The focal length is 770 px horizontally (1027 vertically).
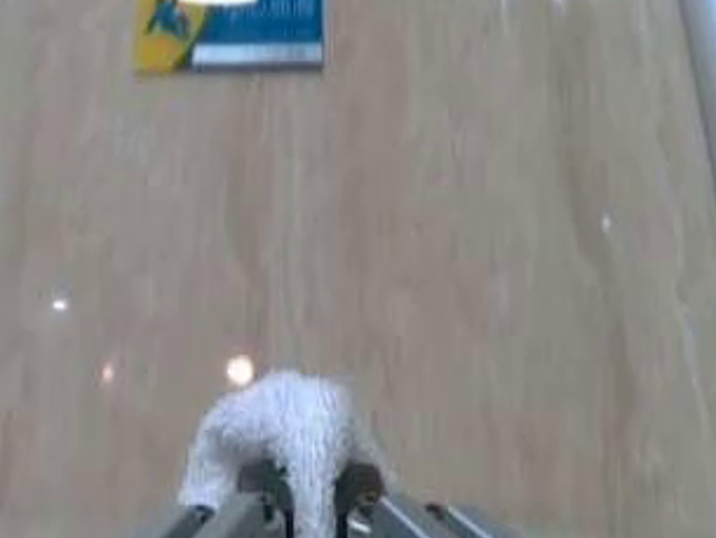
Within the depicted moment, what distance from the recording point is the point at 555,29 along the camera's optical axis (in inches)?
20.25

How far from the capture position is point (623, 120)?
0.49m

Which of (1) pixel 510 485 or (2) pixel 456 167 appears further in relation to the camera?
(2) pixel 456 167

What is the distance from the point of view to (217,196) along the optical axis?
0.46 m

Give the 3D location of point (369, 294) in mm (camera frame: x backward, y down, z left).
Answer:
(-450, 11, -6)

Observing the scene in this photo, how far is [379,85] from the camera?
0.49 metres

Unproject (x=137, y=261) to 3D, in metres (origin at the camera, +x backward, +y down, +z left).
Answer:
(-0.447, -0.004, 0.133)

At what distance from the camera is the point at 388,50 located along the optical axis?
0.50m

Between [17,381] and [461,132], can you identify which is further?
[461,132]

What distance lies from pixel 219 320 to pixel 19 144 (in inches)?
6.34

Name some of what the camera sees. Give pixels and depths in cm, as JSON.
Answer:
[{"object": "blue-yellow sticker", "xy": [231, 19], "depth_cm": 50.6}]

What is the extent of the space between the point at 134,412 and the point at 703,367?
31.7cm

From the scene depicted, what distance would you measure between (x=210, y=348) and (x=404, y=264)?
4.74 inches

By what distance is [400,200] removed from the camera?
470 mm

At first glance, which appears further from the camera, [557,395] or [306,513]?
[557,395]

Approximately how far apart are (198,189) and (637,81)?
28.4 centimetres

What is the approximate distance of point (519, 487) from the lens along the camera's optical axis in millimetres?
421

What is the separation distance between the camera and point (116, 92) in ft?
1.58
